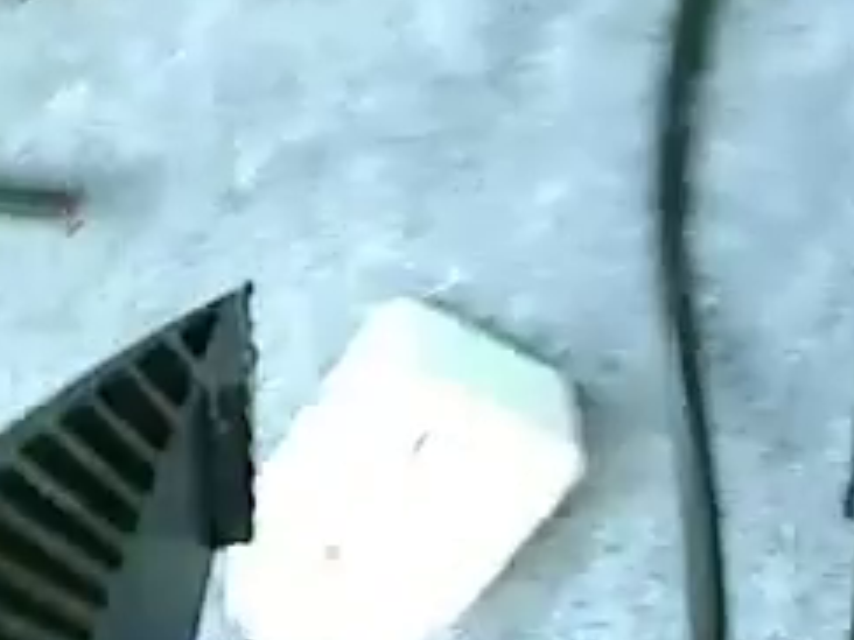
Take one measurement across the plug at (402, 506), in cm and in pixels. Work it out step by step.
Actual span ~ 3.3 cm
Edges: (292, 427), (499, 576)
Apparent span = sqrt((499 - 292)**2 + (576 - 427)**2) = 255 px
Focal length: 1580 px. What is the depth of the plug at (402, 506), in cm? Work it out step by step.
Depth = focal length * actual span / apparent span = 1580 * 3.3 / 255 = 20.4 cm
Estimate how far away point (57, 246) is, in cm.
20.7
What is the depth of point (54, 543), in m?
0.101
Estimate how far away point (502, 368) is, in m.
0.201
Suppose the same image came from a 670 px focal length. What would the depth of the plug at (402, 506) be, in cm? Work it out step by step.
Depth = focal length * actual span / apparent span = 670 * 3.3 / 255 = 8.7 cm
